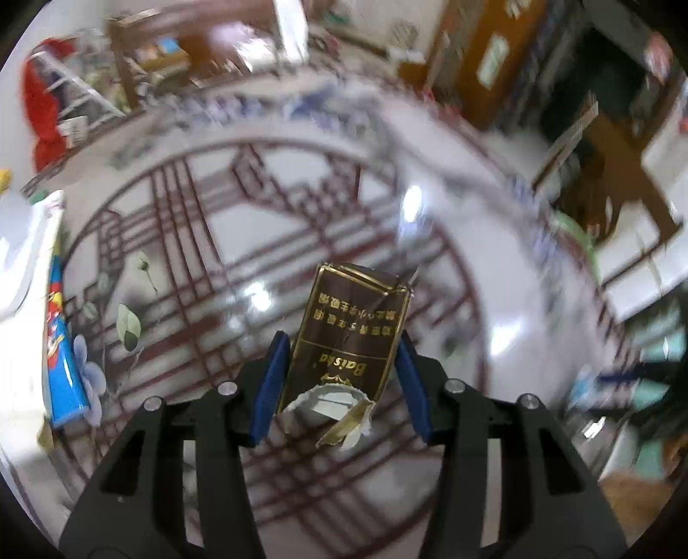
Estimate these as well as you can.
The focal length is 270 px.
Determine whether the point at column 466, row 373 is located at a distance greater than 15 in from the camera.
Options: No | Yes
No
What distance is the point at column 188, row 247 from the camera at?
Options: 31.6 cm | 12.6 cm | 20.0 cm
20.0 cm
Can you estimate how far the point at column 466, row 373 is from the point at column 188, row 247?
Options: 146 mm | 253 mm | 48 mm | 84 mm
253 mm
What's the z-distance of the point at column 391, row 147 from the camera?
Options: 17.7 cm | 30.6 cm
30.6 cm
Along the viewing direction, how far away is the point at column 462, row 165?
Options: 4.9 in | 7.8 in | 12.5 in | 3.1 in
12.5 in
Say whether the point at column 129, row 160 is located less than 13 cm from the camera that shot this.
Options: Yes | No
No
